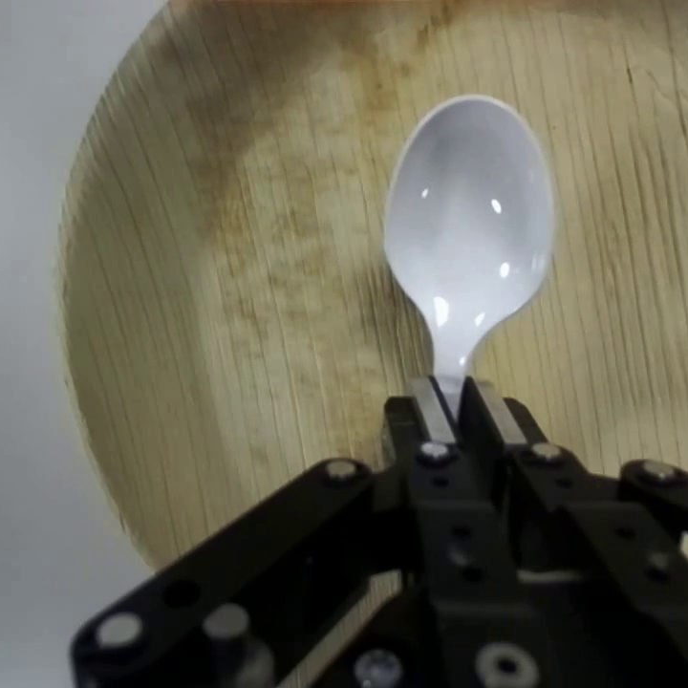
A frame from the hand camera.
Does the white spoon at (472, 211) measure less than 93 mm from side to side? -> Yep.
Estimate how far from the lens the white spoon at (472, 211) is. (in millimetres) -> Around 167 mm.
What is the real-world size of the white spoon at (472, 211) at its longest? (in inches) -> Around 2.6 in.
